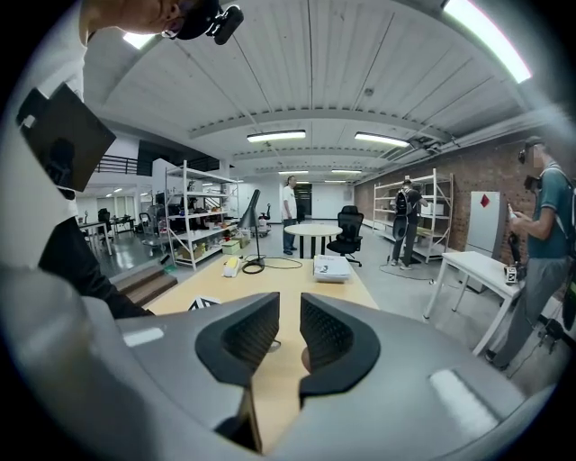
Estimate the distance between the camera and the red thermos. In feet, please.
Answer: No red thermos in view, so I can't say.
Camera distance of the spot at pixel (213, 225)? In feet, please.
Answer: 9.7 feet
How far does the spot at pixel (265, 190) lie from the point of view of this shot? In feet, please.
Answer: 17.3 feet
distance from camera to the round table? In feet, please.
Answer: 6.6 feet
